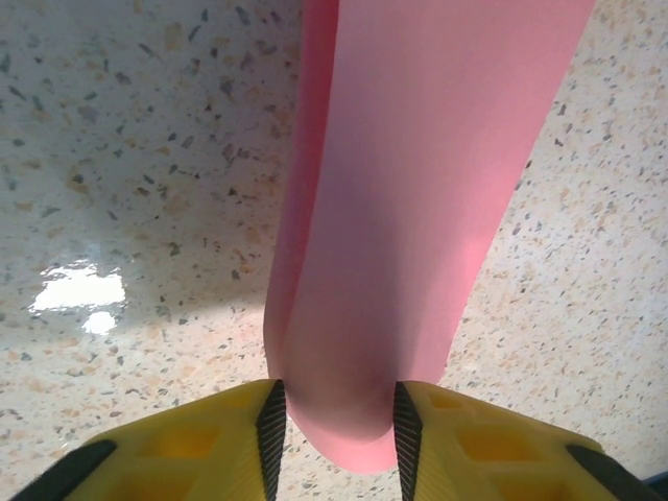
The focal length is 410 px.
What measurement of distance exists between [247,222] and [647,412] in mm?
265

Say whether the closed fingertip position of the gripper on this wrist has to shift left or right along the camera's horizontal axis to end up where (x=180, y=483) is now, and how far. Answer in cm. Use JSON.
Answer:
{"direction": "left", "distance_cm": 2.4}

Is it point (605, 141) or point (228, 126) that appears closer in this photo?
point (228, 126)

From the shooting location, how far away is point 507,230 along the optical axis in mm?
136

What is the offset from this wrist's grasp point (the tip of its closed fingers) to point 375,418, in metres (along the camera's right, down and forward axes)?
(0.009, 0.008, 0.009)

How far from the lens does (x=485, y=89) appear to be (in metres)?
0.09

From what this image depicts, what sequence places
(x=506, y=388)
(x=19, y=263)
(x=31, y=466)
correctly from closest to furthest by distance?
(x=19, y=263)
(x=31, y=466)
(x=506, y=388)

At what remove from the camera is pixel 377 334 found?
0.318ft

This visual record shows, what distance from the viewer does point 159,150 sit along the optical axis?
0.09m

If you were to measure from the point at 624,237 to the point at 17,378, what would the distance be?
0.678ft

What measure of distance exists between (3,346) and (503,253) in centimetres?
14.6

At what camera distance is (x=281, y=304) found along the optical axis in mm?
92

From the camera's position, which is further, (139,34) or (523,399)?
(523,399)

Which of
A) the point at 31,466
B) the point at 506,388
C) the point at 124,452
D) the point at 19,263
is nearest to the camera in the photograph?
the point at 124,452

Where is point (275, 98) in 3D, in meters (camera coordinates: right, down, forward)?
(-0.014, -0.035, 0.094)

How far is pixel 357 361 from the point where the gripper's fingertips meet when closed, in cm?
1.0

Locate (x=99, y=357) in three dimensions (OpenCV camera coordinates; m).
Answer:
(-0.061, 0.028, 0.105)

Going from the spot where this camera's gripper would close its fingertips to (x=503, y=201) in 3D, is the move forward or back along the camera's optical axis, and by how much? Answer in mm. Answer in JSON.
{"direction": "forward", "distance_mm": 25}

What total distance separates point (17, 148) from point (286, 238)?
57mm

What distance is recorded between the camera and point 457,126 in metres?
0.09

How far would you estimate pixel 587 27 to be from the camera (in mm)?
114

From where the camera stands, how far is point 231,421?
71mm

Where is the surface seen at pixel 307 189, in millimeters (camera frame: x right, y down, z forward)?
(-6, -13, 87)

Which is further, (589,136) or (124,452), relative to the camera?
(589,136)

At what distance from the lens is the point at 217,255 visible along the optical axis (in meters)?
0.10

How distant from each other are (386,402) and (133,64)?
0.314 feet
